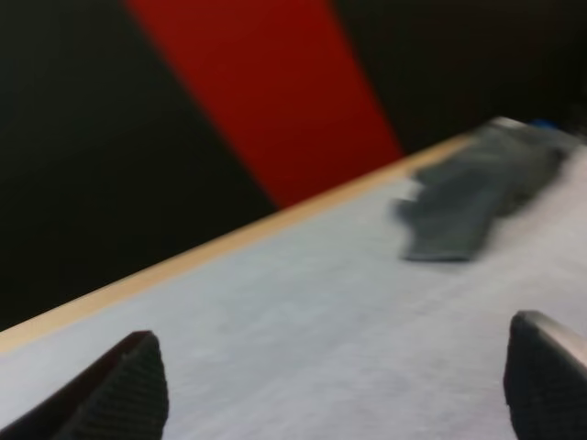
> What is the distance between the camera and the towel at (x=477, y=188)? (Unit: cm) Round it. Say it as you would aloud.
Seventy centimetres.
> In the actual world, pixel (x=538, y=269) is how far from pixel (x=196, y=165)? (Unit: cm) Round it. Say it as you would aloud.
Forty-nine centimetres.
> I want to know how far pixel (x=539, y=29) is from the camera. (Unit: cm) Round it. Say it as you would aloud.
Ninety-three centimetres.
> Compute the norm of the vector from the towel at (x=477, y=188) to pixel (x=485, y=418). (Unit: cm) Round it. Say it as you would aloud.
Thirty-three centimetres.
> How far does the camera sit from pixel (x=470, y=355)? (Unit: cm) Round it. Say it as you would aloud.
Fifty centimetres.
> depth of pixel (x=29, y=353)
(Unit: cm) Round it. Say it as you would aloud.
Sixty-two centimetres.
